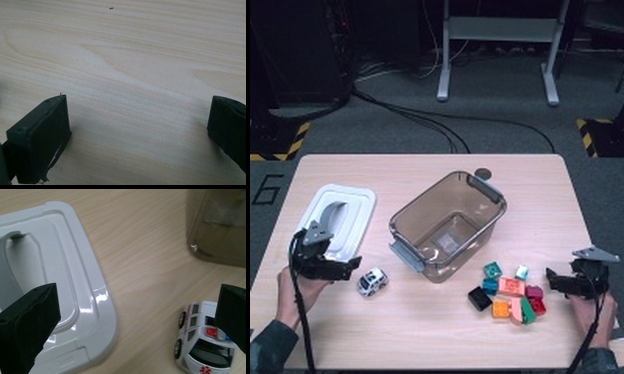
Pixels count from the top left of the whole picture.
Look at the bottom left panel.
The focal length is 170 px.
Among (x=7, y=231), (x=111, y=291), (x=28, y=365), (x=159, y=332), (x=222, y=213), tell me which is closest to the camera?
(x=28, y=365)

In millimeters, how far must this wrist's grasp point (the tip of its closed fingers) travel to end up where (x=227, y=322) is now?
54

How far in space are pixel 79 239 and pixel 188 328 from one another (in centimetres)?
16.6

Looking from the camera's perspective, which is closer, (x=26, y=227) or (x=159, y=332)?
(x=159, y=332)

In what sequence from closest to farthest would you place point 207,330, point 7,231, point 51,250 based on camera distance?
point 207,330 < point 51,250 < point 7,231

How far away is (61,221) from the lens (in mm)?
242

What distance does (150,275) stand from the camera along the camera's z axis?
0.20m

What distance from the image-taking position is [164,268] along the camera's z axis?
20.9cm

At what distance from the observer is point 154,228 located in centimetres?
24.3

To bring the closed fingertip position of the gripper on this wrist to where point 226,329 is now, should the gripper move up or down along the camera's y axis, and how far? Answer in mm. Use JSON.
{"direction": "down", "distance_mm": 17}

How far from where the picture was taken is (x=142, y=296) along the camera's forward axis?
189 mm

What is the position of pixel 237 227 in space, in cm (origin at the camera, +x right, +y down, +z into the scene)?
(16.7, -7.8, 24.3)

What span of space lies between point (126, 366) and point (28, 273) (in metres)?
0.15

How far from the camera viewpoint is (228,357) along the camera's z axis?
130mm

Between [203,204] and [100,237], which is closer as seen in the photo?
[100,237]

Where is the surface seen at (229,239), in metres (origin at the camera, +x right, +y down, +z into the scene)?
(0.148, -0.058, 0.232)

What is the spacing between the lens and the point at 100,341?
151 mm

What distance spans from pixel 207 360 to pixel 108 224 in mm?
207

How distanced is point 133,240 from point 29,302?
18.3 centimetres

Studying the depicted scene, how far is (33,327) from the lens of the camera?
0.224 feet

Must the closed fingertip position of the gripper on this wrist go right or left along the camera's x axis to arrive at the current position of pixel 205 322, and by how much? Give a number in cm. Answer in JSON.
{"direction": "right", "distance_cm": 5.7}

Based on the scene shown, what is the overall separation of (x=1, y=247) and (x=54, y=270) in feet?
0.18

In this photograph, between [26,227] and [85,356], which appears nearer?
[85,356]

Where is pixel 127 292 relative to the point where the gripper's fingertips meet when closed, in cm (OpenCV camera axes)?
(-0.3, 0.5, 7.8)

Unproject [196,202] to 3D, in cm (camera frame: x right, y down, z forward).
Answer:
(12.1, -12.9, 27.3)

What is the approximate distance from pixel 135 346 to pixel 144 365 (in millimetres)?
18

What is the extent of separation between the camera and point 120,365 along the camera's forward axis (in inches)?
6.04
